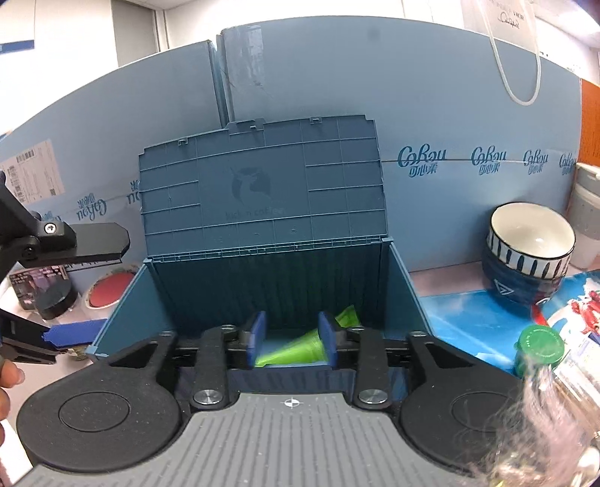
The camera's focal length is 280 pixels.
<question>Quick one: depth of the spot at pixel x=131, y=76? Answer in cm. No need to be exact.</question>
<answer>20 cm</answer>
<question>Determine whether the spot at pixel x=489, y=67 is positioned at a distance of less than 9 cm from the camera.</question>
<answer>no</answer>
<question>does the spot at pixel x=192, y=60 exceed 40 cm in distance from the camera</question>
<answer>no</answer>
